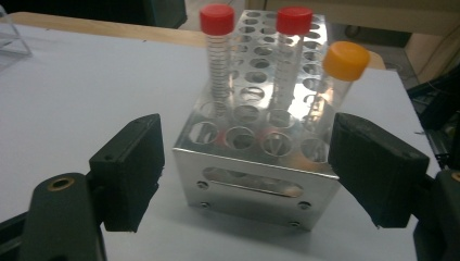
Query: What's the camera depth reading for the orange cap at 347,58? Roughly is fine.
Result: Somewhere near 4 inches.
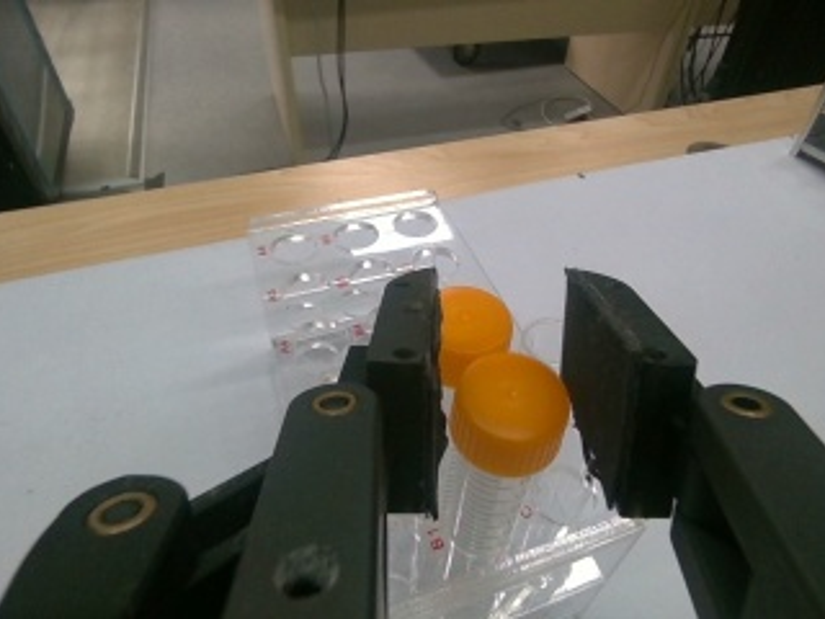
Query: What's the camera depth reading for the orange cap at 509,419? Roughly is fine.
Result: Somewhere near 3 inches.
